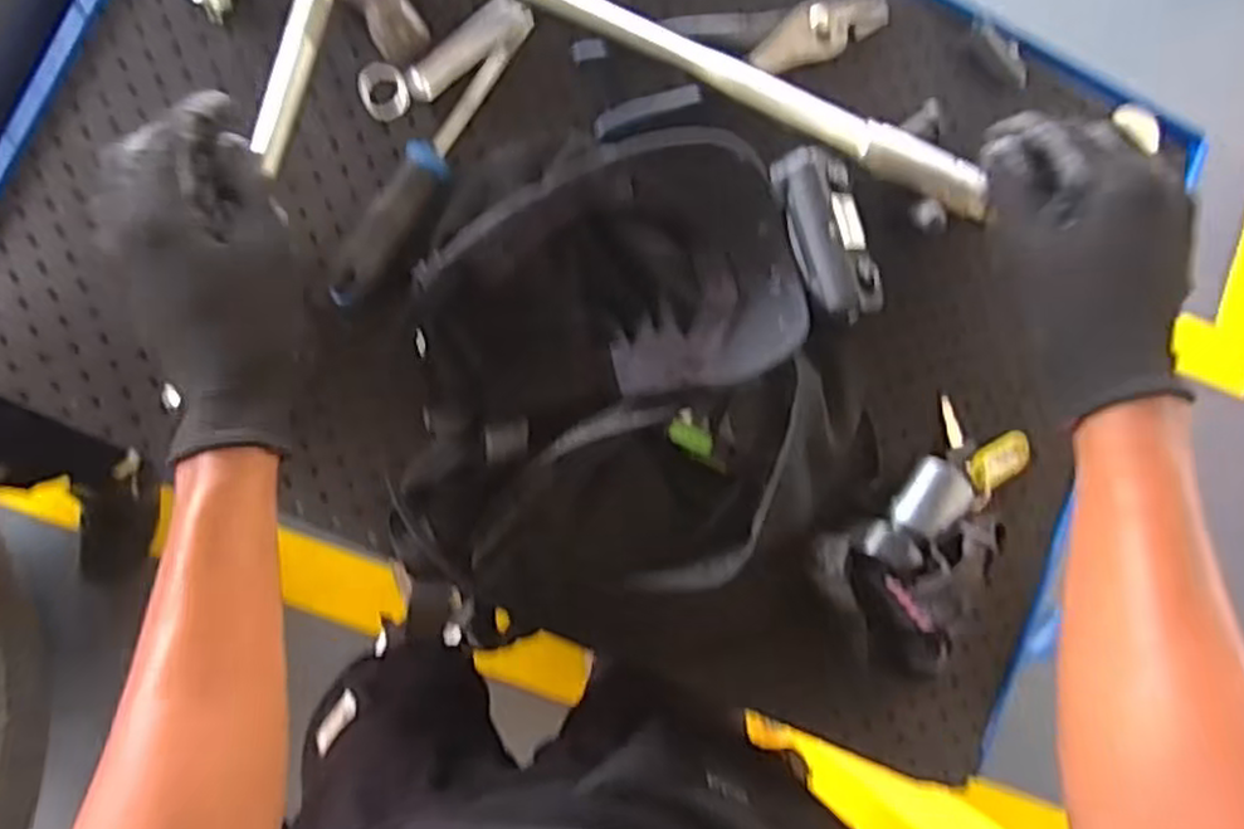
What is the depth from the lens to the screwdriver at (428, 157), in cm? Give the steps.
Edge pixels: (518, 28), (336, 306)
True span across the view ≈ 19.3 cm
Apparent span = √((518 - 336)² + (306 - 28)²) = 332 px
Focal length ≈ 880 px
Depth = focal length × true span / apparent span = 880 × 19.3 / 332 = 51.2 cm
